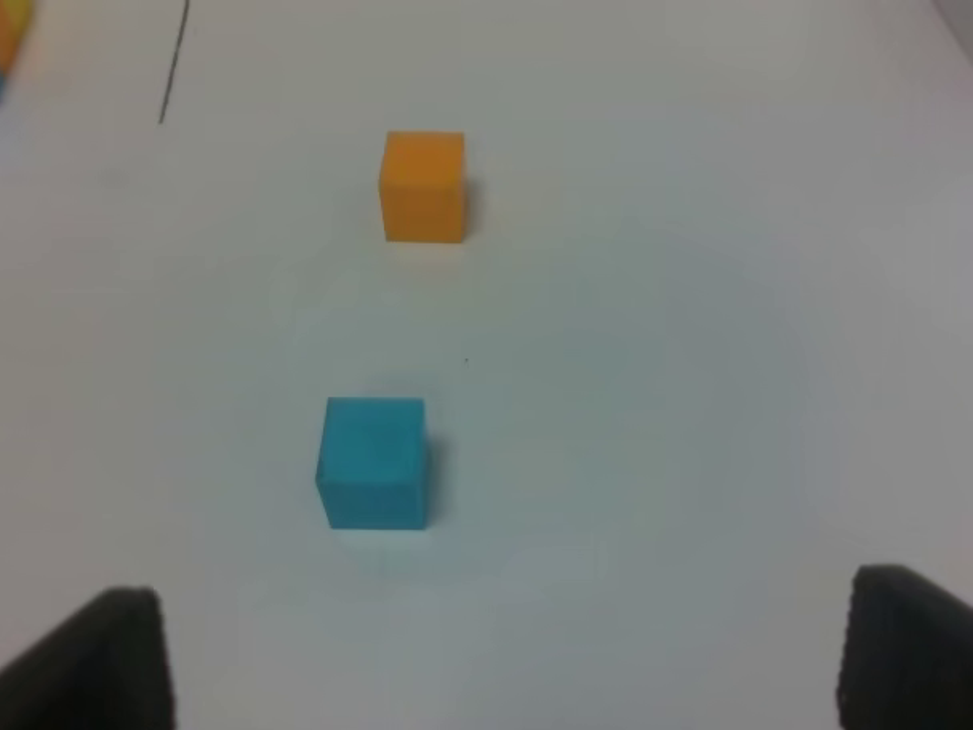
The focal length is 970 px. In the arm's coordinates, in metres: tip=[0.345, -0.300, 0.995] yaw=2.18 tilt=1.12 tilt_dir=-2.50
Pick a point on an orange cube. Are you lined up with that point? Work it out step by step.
Orange cube: pixel (424, 188)
Going straight down, the gripper lands: below the picture
Offset right in the picture ≈ -0.024 m
Offset up in the picture ≈ 0.329 m
Picture right, in the arm's axes = (cos(yaw), sin(yaw)) = (cos(2.18), sin(2.18)) = (-0.572, 0.820)
Picture up, in the arm's axes = (-sin(yaw), cos(yaw)) = (-0.820, -0.572)
Move = offset right · picture right + offset up · picture up = -0.024 · (-0.572, 0.820) + 0.329 · (-0.820, -0.572) = (-0.256, -0.208) m
Target = tip + move = (0.345, -0.300) + (-0.256, -0.208) = (0.089, -0.508) m
Distance to move = √((-0.256)² + (-0.208)²) = 0.330 m
Lined up (within 0.02 m)? 0.330 ≥ 0.02, so no
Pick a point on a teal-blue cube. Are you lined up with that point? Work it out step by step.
Teal-blue cube: pixel (373, 461)
Going straight down, the gripper lands: below the picture
Offset right in the picture ≈ -0.044 m
Offset up in the picture ≈ 0.170 m
Picture right, in the arm's axes = (cos(yaw), sin(yaw)) = (cos(2.18), sin(2.18)) = (-0.572, 0.820)
Picture up, in the arm's axes = (-sin(yaw), cos(yaw)) = (-0.820, -0.572)
Move = offset right · picture right + offset up · picture up = -0.044 · (-0.572, 0.820) + 0.170 · (-0.820, -0.572) = (-0.114, -0.133) m
Target = tip + move = (0.345, -0.300) + (-0.114, -0.133) = (0.231, -0.433) m
Distance to move = √((-0.114)² + (-0.133)²) = 0.175 m
Lined up (within 0.02 m)? 0.175 ≥ 0.02, so no
